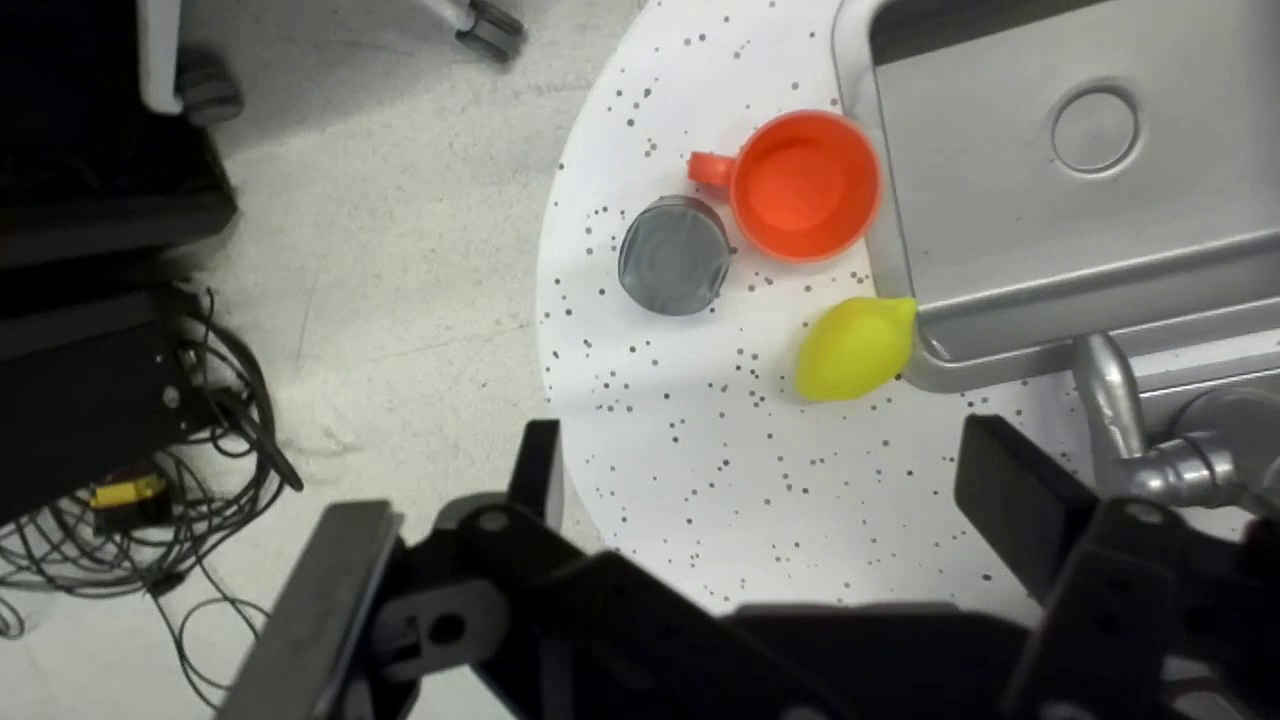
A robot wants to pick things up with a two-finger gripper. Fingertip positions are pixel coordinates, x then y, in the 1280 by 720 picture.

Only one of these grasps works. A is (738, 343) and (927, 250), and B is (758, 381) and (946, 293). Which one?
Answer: B

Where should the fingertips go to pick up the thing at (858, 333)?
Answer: [[772, 388], [936, 293]]

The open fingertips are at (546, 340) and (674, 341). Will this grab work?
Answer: No

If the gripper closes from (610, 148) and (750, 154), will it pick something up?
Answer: No

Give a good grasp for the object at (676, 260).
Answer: [[617, 211], [742, 294]]

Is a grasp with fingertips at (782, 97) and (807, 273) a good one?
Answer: Yes

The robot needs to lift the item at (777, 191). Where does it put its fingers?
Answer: [[758, 99], [838, 269]]

